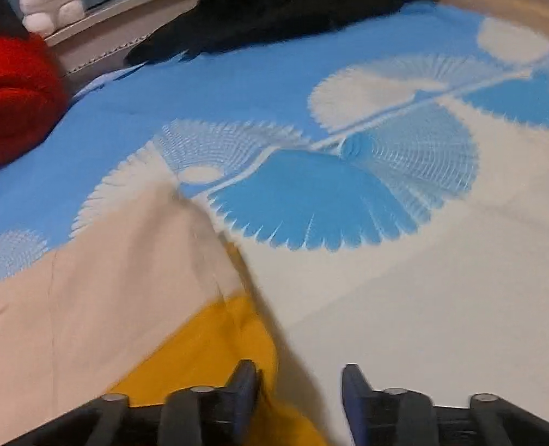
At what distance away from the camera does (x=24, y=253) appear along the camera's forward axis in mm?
387

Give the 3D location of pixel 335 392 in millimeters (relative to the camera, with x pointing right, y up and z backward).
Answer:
(30, -85, -190)

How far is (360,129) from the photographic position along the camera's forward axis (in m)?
0.379

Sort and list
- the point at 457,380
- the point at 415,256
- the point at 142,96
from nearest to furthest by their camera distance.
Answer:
the point at 457,380
the point at 415,256
the point at 142,96

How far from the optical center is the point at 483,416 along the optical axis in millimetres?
72

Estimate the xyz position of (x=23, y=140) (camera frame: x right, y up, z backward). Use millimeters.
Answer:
(-464, 168, -640)

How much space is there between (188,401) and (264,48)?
27.09 inches

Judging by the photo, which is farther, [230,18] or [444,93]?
[230,18]

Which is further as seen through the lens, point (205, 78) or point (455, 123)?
point (205, 78)

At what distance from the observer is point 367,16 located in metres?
0.692

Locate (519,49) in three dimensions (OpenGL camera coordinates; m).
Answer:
(0.340, 0.262, -0.467)

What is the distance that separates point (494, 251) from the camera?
229 mm

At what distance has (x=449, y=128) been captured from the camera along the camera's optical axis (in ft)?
1.139

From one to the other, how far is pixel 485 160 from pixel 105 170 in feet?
1.352

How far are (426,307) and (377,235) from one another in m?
0.068

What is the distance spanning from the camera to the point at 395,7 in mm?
698

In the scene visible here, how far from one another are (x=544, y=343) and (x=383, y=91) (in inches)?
13.41

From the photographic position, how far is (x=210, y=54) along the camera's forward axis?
0.746 m

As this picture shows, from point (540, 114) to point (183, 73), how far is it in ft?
1.890

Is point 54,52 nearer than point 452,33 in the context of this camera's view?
No

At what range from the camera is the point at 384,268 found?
243 mm

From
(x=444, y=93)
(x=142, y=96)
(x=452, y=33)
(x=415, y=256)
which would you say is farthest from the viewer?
(x=142, y=96)

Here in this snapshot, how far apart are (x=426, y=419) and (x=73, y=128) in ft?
2.311
